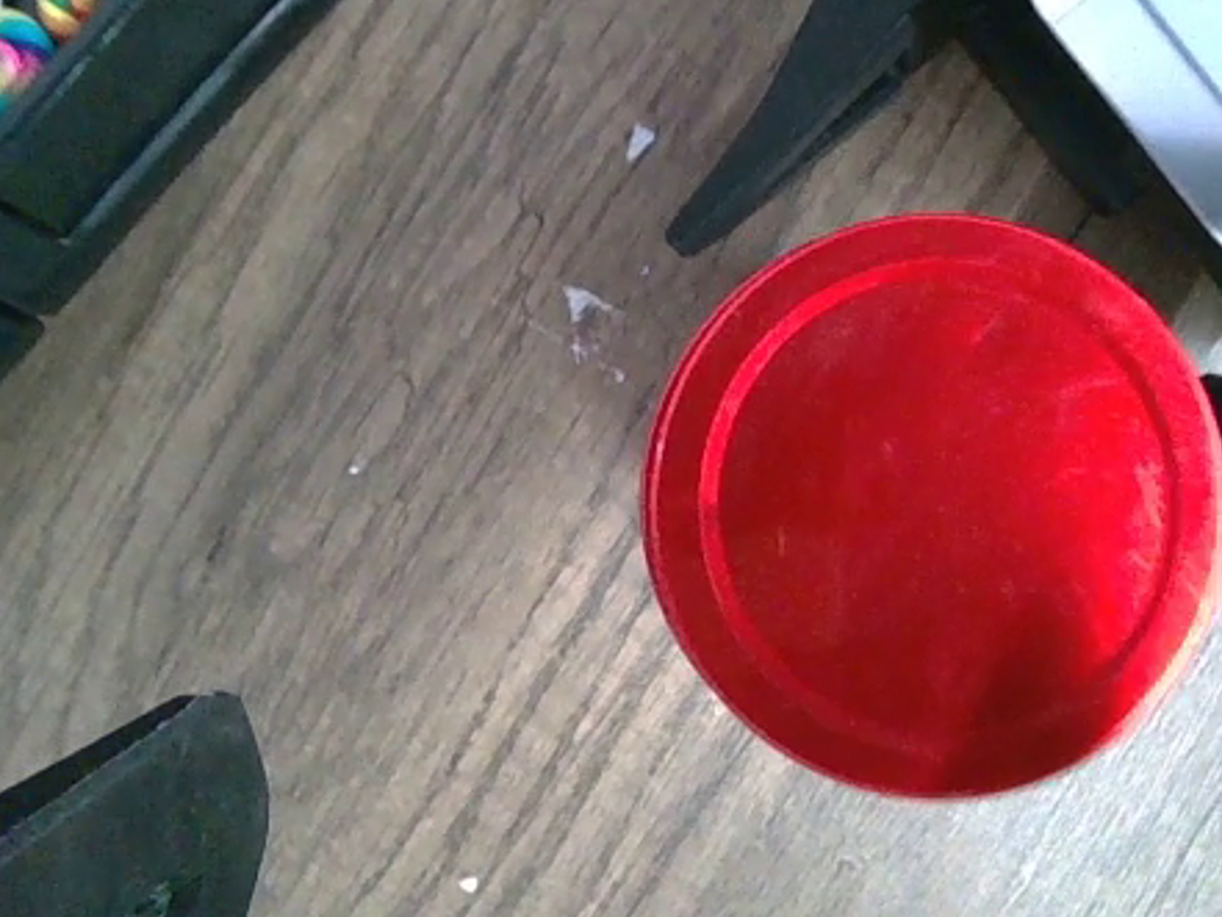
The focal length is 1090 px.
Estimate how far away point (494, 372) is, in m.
0.235
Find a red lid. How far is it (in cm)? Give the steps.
Pixel: (932, 494)
Opposite edges: (694, 343), (1176, 664)
Size in the image = √((1176 − 694)² + (664 − 343)²) = 579 px
True size ≈ 6.4 cm
Depth = focal length × true size / size in the image = 1090 × 6.4 / 579 = 12.0 cm
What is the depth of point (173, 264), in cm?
23.0
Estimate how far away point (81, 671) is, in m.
0.228
